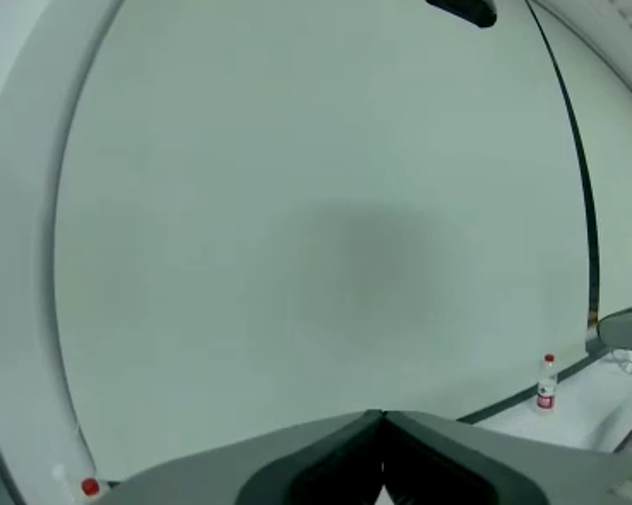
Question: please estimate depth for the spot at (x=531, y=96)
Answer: 719 millimeters.

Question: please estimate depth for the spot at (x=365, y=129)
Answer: 584 millimeters.

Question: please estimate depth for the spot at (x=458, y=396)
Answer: 547 millimeters.

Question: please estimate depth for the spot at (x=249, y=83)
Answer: 557 millimeters.

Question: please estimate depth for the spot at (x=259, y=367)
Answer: 493 millimeters.

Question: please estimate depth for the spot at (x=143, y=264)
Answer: 484 millimeters.

